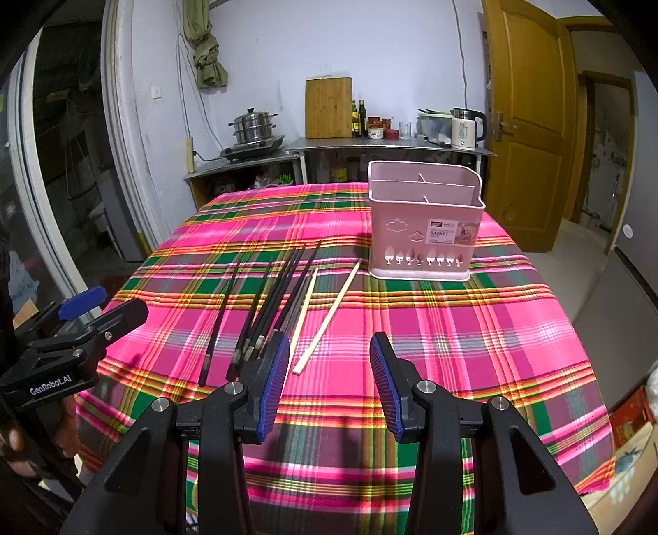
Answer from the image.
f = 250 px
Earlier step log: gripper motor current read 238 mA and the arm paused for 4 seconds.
From where this photo was taken, how far away is the point at (474,425)?

Around 2.4 inches.

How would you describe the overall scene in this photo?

A table with a bright plaid cloth stands in a kitchen-like room, holding a bunch of chopsticks and a pink plastic container. Black gripper jaws with blue pads reach in from the near edge. Behind the table are counters with a pot, bottles and a kettle, along with an open wooden door.

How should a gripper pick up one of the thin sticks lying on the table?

Close the jaws gently across the stick's narrow width near its middle, keeping clear of the neighbouring sticks.

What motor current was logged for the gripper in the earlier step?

238 mA

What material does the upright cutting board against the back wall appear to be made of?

It appears to be made of wood.

Can you tell how far the pink utensil basket at (426,243) is from the camera?

It's roughly 11.9 inches from the lens.

Could you figure out which of the point at (451,293) and the point at (235,111) is farther away?

The point at (235,111) is more distant.

